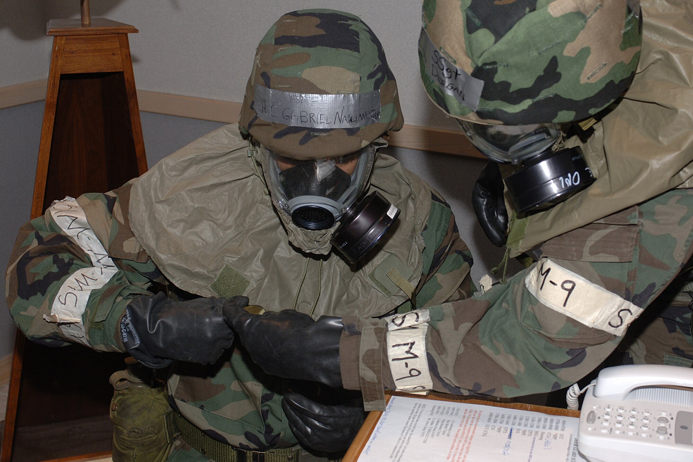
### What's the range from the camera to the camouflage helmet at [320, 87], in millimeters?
Looks like 1314 millimeters.

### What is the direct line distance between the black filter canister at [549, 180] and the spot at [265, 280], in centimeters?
It comes to 53.2 centimeters.

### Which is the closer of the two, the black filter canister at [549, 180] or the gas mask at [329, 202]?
Pretty sure it's the black filter canister.

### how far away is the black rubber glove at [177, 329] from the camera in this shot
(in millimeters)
It's about 1316 millimeters away.

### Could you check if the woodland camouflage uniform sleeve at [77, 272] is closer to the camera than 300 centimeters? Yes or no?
yes

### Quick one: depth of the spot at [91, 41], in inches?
65.8 inches from the camera.

